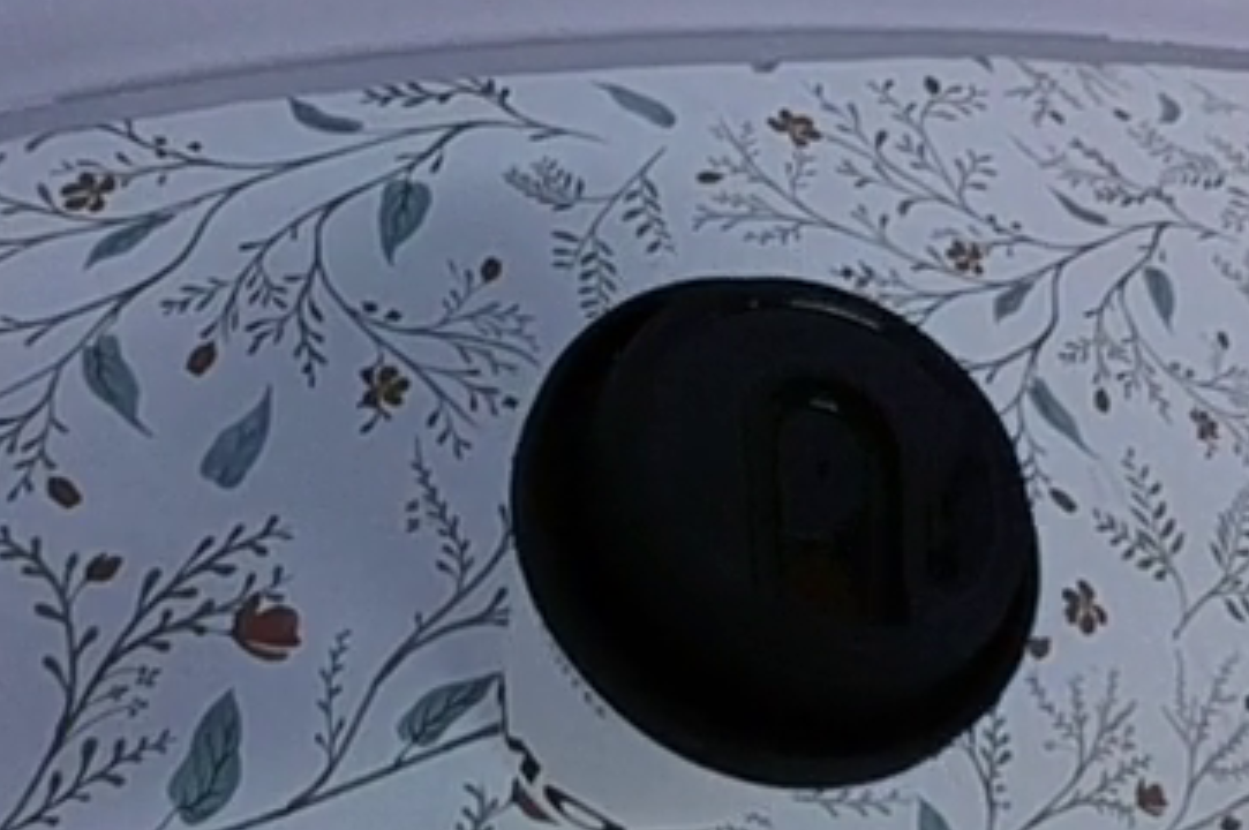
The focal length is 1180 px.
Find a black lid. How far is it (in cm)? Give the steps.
Pixel: (769, 499)
Edges: (775, 281), (775, 783)
Size in the image = 783 - 281 = 502 px
Physical size ≈ 8.0 cm
Distance from the camera = focal length × physical size / size in the image = 1180 × 8.0 / 502 = 18.8 cm
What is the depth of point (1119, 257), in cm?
42.4
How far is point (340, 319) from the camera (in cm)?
30.9
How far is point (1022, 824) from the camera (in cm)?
29.5
